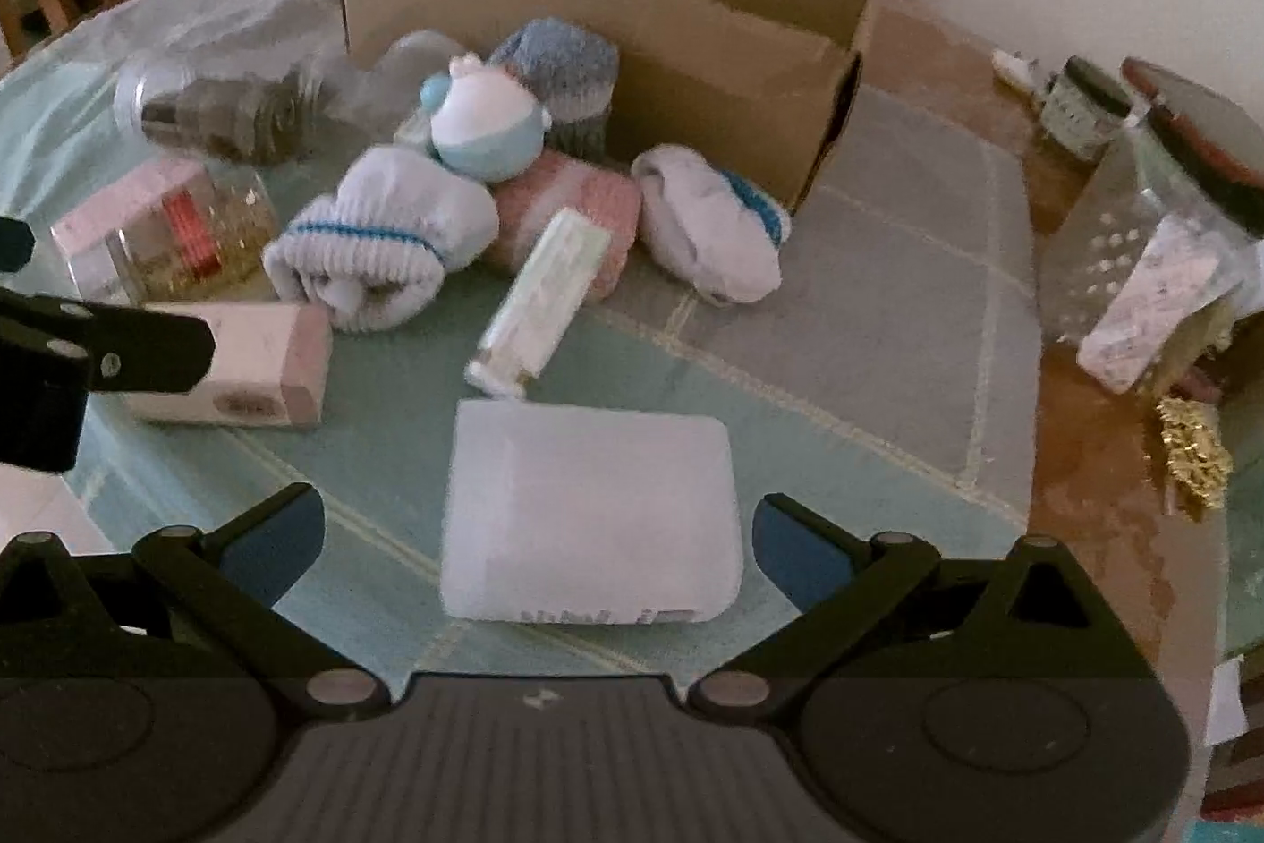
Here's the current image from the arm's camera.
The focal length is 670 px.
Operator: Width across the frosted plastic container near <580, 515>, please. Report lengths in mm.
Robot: Around 82 mm.
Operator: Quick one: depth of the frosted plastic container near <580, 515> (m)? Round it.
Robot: Around 0.18 m.
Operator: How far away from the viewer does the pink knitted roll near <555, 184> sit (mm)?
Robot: Around 270 mm.
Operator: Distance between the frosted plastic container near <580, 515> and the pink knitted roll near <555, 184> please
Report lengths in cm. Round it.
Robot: Around 15 cm.
